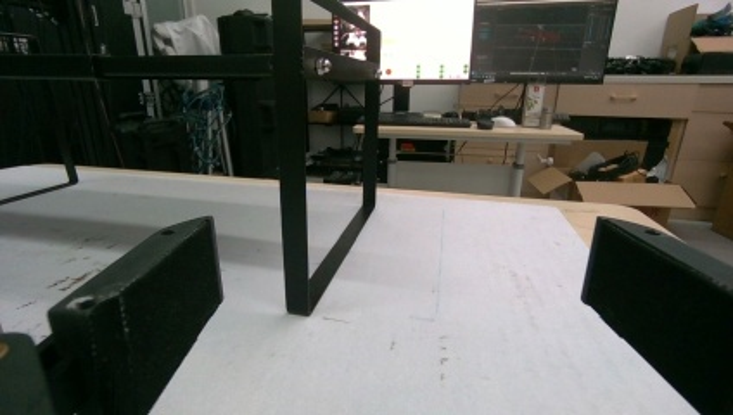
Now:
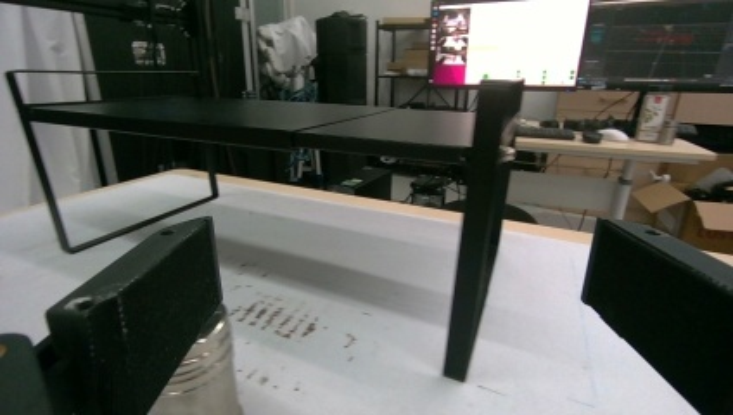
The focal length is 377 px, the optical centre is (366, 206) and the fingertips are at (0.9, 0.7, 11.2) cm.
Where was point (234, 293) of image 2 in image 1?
[66, 265]
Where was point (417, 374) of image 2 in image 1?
[260, 315]
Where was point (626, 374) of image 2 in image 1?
[470, 291]
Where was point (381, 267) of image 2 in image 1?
[247, 230]
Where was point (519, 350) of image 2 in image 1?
[374, 284]
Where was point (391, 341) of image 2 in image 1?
[240, 290]
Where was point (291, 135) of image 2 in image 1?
[93, 60]
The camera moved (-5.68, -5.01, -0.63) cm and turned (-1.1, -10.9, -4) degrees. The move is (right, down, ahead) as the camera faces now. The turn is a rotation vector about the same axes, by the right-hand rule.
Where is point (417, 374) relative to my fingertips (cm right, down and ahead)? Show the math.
In image 1: (260, 315)
Lens distortion: small
With the camera's turn undone = (260, 315) rotated by (1.1, 10.9, 4) degrees = (328, 299)
Parallax in x = 328 − 417 = -89 px
Pixels from centre = 328 − 366 = -38 px
Depth = (focal length × move right − pixels from centre × move ahead) ÷ parallax = (377 × (-5.68) − (-38) × (-0.63)) ÷ (-89) = (-2141.36 − 23.94) ÷ (-89) = -2165.3 ÷ (-89) = 24.3 cm
Right of the camera = (x − centre x) × depth ÷ focal length = (417 − 366) × 24.3 ÷ 377 = 3.3 cm
Down from the camera = (y − centre y) × depth ÷ focal length = (374 − 206) × 24.3 ÷ 377 = 10.8 cm
Offset = (right, down, depth) − fingertips = (3.3, 10.8, 24.3) − (0.9, 0.7, 11.2) = (2.4, 10.1, 13.1) cm
Between the fingers? no
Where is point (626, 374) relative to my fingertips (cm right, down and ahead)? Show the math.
In image 1: (470, 291)
Lens distortion: small
With the camera's turn undone = (470, 291) rotated by (1.1, 10.9, 4) degrees = (545, 300)
Parallax in x = 545 − 626 = -81 px
Pixels from centre = 545 − 366 = 179 px
Depth = (focal length × move right − pixels from centre × move ahead) ÷ parallax = (377 × (-5.68) − 179 × (-0.63)) ÷ (-81) = (-2141.36 − (-112.77)) ÷ (-81) = -2028.59 ÷ (-81) = 25.0 cm
Right of the camera ≈ 17.5 cm
Down from the camera ≈ 11.3 cm
Offset = (right, down, depth) − fingertips = (17.5, 11.3, 25.0) − (0.9, 0.7, 11.2) = (16.6, 10.6, 13.8) cm
Between the fingers? no
